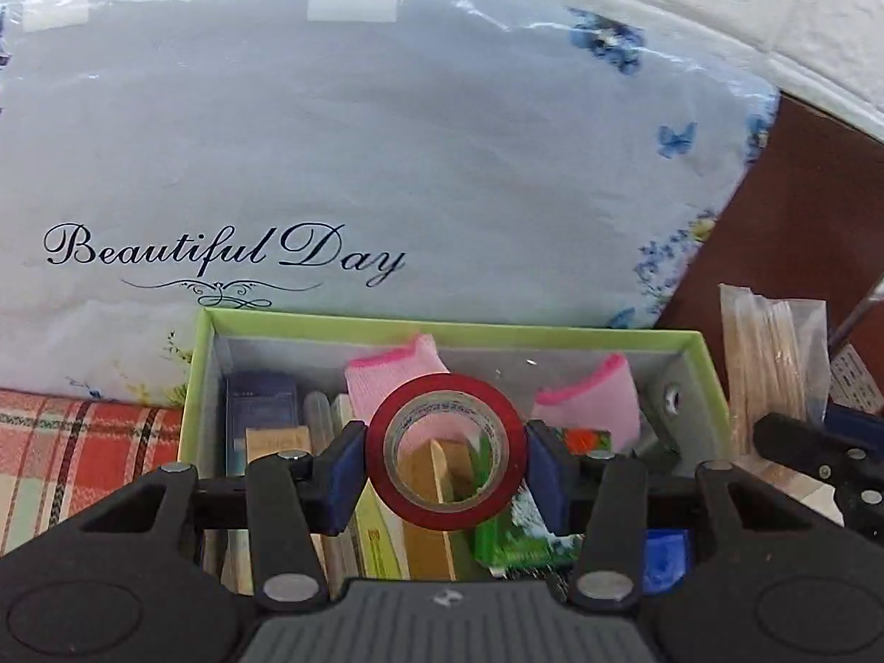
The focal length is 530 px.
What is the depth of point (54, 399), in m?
0.278
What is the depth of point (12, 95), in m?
0.140
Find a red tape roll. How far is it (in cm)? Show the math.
Pixel: (427, 394)
Edges: (445, 374), (445, 530)
Apparent size = 530 - 374 = 156 px
Physical size: about 4.3 cm
Depth = focal length * physical size / apparent size = 530 * 4.3 / 156 = 14.6 cm
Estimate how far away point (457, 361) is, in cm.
27.6
